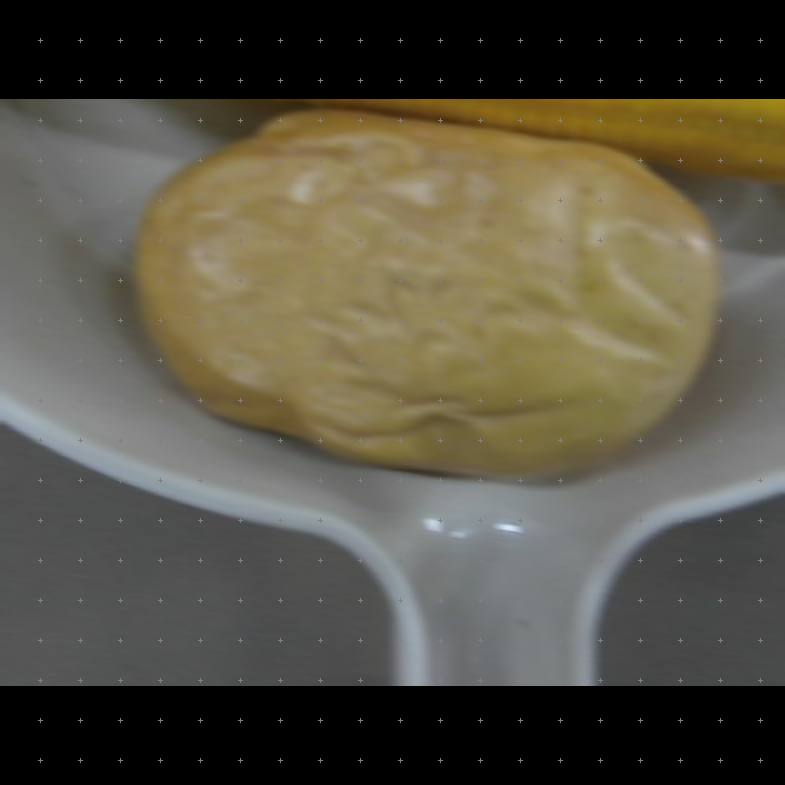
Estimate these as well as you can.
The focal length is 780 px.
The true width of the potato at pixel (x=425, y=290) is 5.9 cm.
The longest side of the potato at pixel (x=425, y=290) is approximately 9.8 cm.
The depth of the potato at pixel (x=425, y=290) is 12.4 cm.
